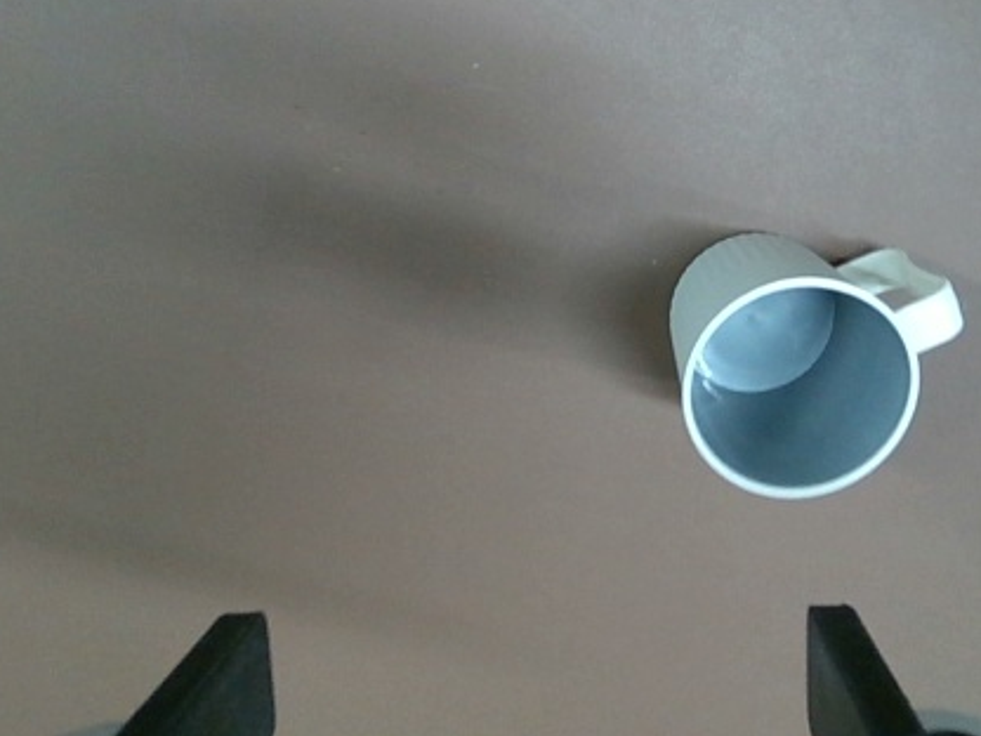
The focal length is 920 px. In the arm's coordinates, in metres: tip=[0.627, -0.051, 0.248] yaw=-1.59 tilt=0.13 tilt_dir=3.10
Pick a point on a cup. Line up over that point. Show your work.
Cup: at (798, 345)
Where the gripper would land: (573, 291)
Gap right in the picture: about 0.098 m
Gap up in the picture: about -0.023 m
Picture right, in the arm's axes = (cos(yaw), sin(yaw)) = (cos(-1.59), sin(-1.59)) = (-0.019, -1.000)
Picture up, in the arm's axes = (-sin(yaw), cos(yaw)) = (1.000, -0.019)
Move = gap right * picture right + gap up * picture up = 0.098 * (-0.019, -1.000) + (-0.023) * (1.000, -0.019) = (-0.025, -0.098) m
New position = tip + move = (0.627, -0.051) + (-0.025, -0.098) = (0.602, -0.149) m
Distance to move = sqrt((-0.025)^2 + (-0.098)^2) = 0.101 m
Lined up to begin with (within 0.02 m)? 0.101 >= 0.02, so no
